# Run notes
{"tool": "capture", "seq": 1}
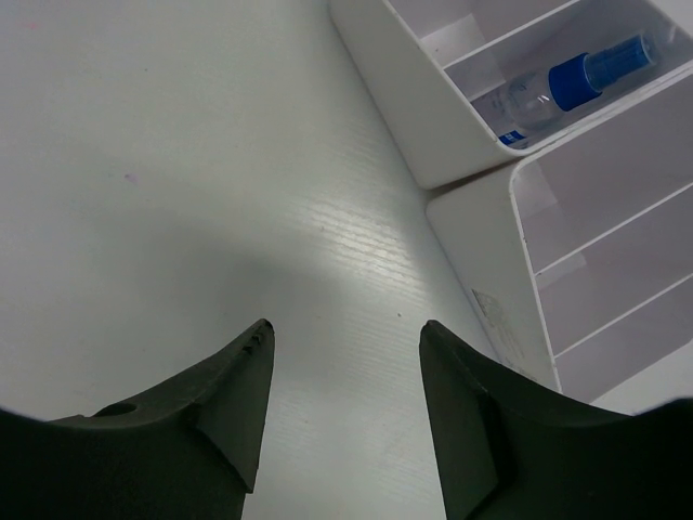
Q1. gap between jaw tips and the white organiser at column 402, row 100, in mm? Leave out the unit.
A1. 148

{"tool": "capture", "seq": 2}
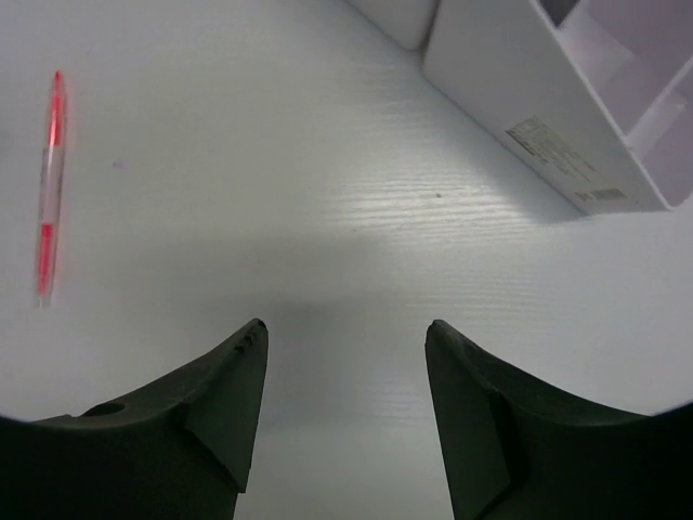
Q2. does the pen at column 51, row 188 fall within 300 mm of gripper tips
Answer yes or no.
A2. yes

